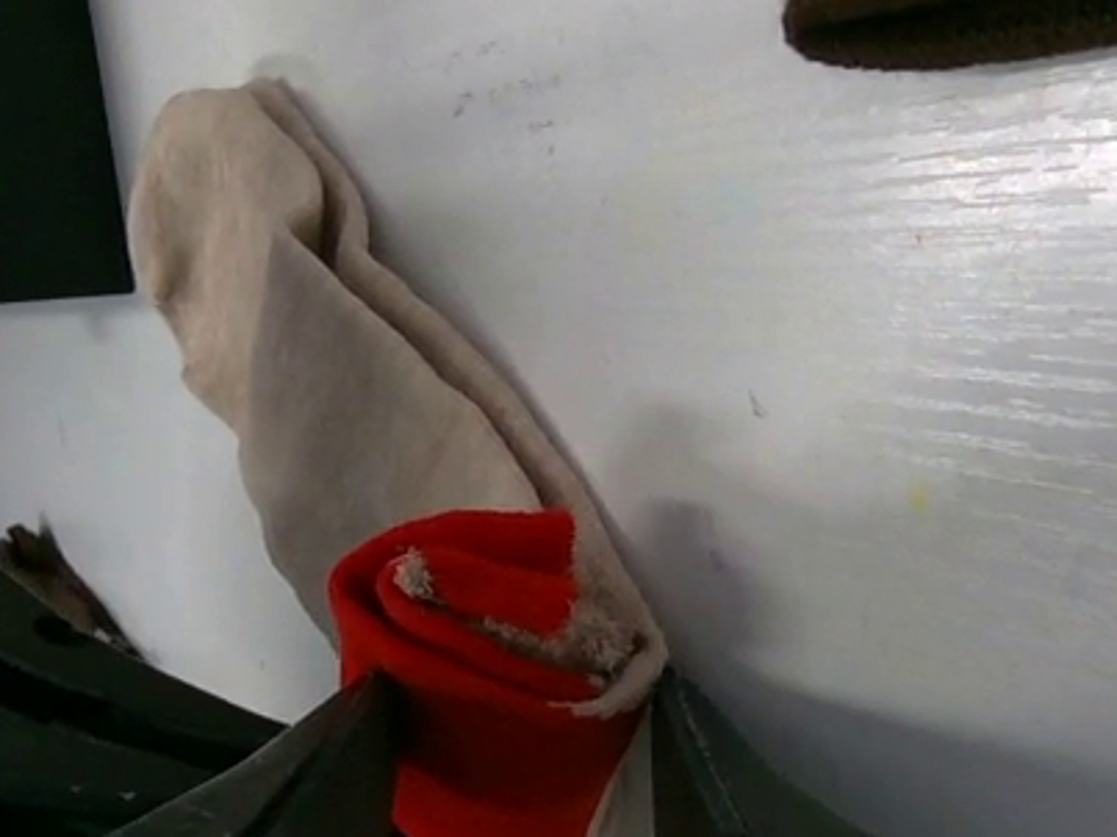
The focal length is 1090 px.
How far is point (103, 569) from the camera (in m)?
0.423
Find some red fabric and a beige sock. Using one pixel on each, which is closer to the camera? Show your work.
Red fabric: at (503, 777), depth ≈ 14.0 cm
Beige sock: at (375, 419), depth ≈ 17.2 cm
Comparison: 14.0 < 17.2
Answer: red fabric
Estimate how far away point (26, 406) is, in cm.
47.7
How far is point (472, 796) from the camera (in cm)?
14.3
